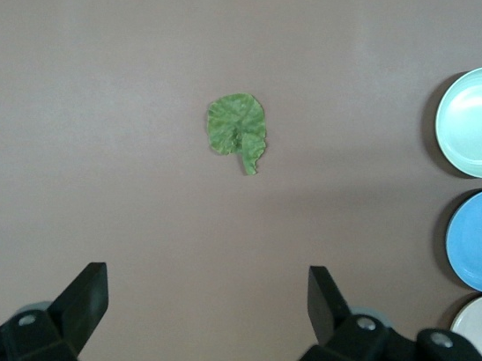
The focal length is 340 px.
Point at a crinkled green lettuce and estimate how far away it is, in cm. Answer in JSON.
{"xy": [237, 128], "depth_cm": 61.6}
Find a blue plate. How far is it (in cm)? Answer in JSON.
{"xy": [480, 241], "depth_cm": 63.1}
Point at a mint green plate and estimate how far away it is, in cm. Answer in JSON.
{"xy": [474, 122], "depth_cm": 61.6}
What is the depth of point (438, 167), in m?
0.629
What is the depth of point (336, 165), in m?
0.627
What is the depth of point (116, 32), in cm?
60.8
